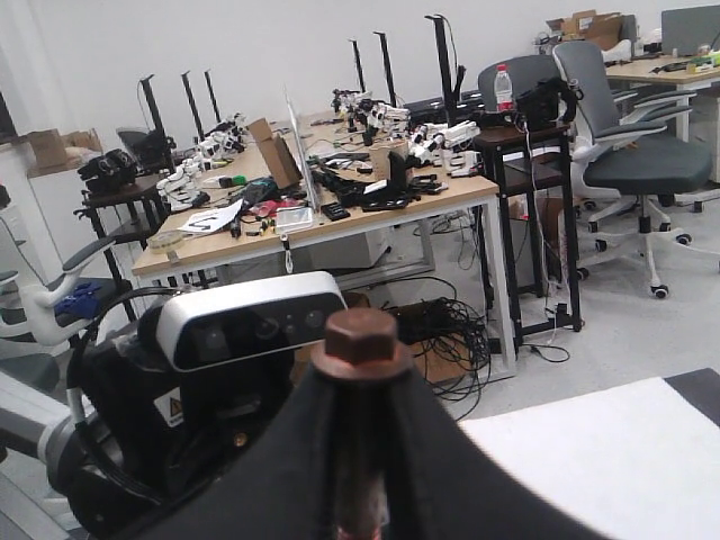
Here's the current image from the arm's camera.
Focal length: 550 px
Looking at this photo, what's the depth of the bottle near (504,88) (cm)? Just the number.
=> 217.7
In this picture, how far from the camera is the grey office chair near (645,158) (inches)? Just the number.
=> 99.0
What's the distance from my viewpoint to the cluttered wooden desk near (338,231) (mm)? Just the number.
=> 1760
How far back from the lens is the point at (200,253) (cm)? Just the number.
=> 172.4
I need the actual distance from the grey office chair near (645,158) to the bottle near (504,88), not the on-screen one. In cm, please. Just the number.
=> 82.7
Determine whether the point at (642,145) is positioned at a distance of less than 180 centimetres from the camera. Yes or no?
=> No
